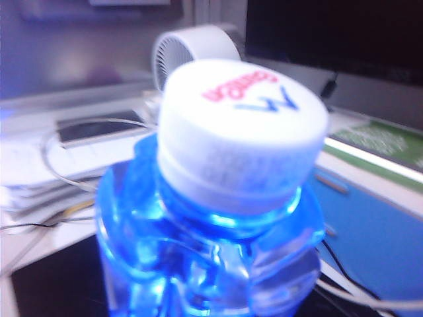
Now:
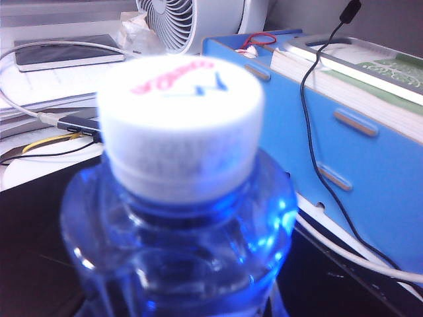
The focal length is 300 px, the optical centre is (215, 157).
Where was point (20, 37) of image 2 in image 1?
[62, 119]
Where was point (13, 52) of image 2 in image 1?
[57, 132]
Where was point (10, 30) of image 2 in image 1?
[55, 113]
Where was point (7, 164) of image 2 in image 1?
[52, 226]
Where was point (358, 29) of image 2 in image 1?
[339, 99]
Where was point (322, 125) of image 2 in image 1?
[307, 185]
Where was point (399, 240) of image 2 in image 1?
[378, 279]
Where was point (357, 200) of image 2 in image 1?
[342, 246]
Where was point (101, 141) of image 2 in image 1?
hidden
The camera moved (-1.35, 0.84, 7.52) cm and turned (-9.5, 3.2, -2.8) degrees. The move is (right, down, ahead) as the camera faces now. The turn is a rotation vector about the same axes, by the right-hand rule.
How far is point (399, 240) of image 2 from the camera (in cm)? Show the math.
Match in image 1: (378, 279)
Lens distortion: small
Corrected for the turn = (378, 279) rotated by (9.5, -3.2, 2.8) degrees = (345, 228)
Disparity in x = 345 - 399 = -54 px
Pixels from centre = 345 - 215 = 130 px
Depth = (focal length * move right - pixels from centre * move ahead) / disparity = (300 * (-1.35) - 130 * 7.52) / (-54) = (-405 - 977.6) / (-54) = -1382.6 / (-54) = 25.6 cm
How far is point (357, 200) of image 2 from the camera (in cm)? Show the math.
Match in image 1: (342, 246)
Lens distortion: small
Corrected for the turn = (342, 246) rotated by (9.5, -3.2, 2.8) degrees = (316, 198)
Disparity in x = 316 - 357 = -41 px
Pixels from centre = 316 - 215 = 101 px
Depth = (focal length * move right - pixels from centre * move ahead) / disparity = (300 * (-1.35) - 101 * 7.52) / (-41) = (-405 - 759.52) / (-41) = -1164.52 / (-41) = 28.4 cm
